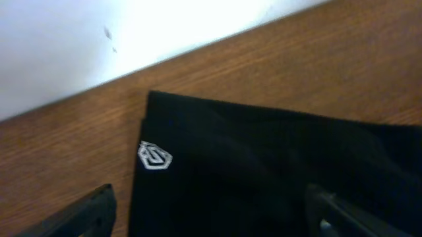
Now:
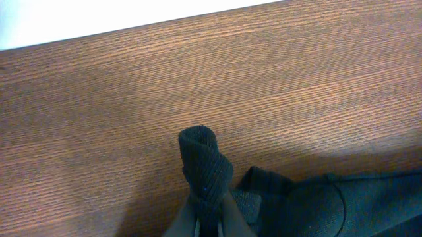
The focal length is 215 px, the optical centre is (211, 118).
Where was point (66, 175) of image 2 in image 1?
out of view
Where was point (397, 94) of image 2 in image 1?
out of view
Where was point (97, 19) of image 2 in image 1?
[40, 85]
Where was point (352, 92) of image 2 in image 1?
out of view
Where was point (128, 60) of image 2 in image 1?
[92, 133]
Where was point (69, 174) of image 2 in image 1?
out of view
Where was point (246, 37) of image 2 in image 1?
[256, 70]
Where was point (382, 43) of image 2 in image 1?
out of view
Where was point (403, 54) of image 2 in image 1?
out of view
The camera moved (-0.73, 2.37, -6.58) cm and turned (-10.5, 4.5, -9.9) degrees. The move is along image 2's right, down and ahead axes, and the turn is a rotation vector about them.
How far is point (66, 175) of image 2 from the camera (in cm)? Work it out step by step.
Same point in image 1: out of view, so can't triangulate
Depth by eye ≈ 17.1 cm
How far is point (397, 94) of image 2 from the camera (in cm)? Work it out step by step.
Same point in image 1: out of view, so can't triangulate
Depth by eye ≈ 19.7 cm
